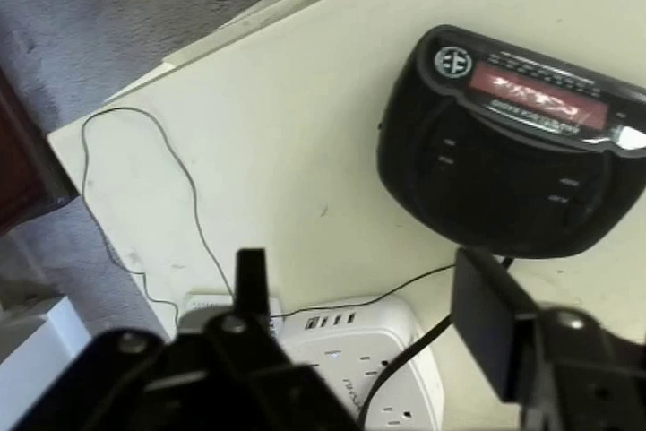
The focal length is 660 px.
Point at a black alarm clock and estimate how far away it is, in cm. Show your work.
Pixel: (522, 141)
Endpoints: (386, 111), (639, 195)
Size in pixels = sqrt((639 - 386)^2 + (195 - 111)^2) = 267 px
Real size: about 13.4 cm
Distance from the camera = focal length * real size / size in pixels = 660 * 13.4 / 267 = 33.1 cm
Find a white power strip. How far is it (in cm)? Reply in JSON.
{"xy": [347, 340], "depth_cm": 44.1}
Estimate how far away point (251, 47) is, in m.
0.41
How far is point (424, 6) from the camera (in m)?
0.36
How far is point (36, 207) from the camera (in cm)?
121.0
